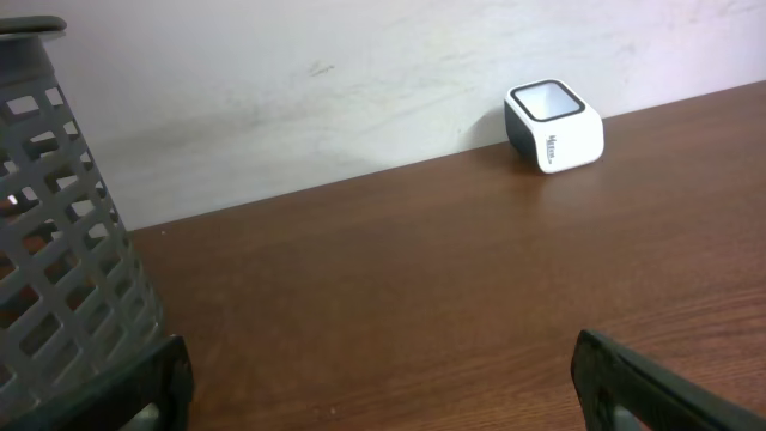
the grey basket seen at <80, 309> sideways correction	Left: 21.1 cm.
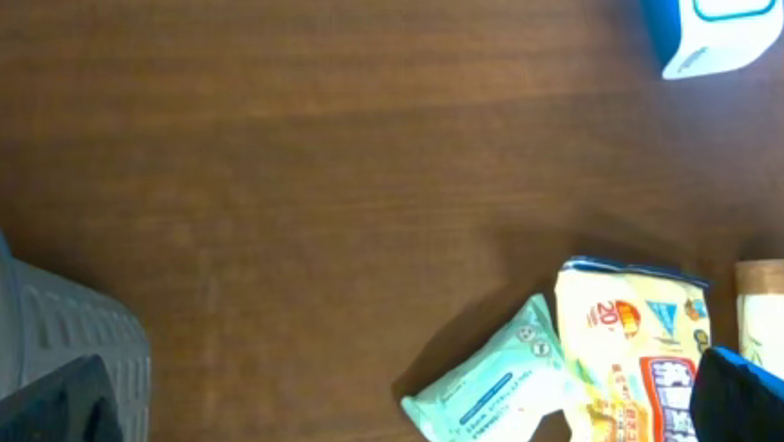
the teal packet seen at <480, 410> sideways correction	Right: 5.1 cm.
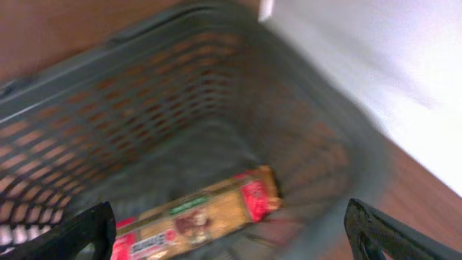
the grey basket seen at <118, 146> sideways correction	Left: 20.3 cm.
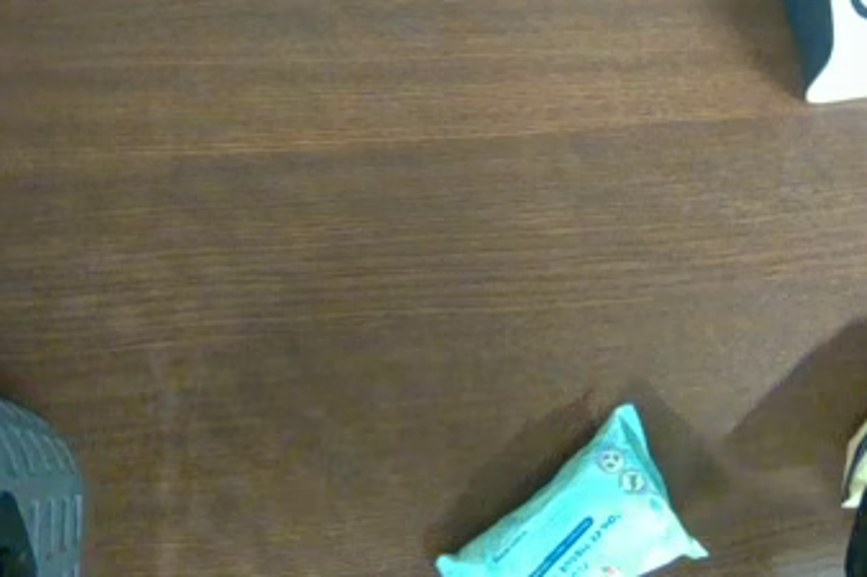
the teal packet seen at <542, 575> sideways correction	Right: 4.7 cm.
